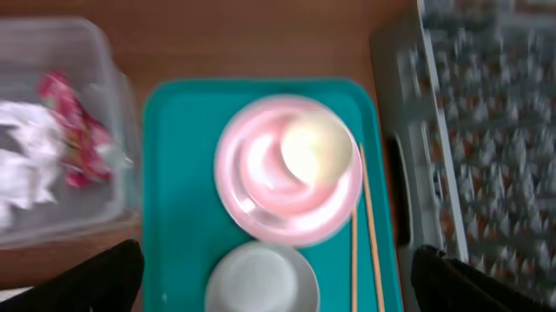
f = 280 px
Query: how far ahead along the gripper direction is the pale pink plate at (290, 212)
Result: 19.3 cm.
Query: Is the pale pink plate located at the right of the gripper, in this picture? Reply YES or NO.
Result: YES.
